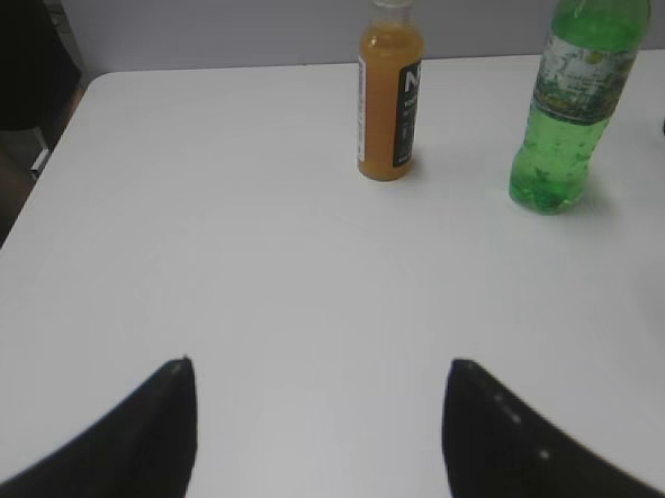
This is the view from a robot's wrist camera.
Q1. Is it a move to the right to line the TCP up with the sprite bottle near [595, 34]?
(1) No (2) Yes
A1. (2)

Q2. How far does the hand need to go straight ahead to be even with the sprite bottle?
(1) 65 millimeters (2) 551 millimeters (3) 270 millimeters (4) 132 millimeters
A2. (3)

Q3. What vertical jog, in the gripper's own frame, puts the fingertips in line with the sprite bottle?
(1) 80 millimeters up (2) 80 millimeters down
A3. (1)

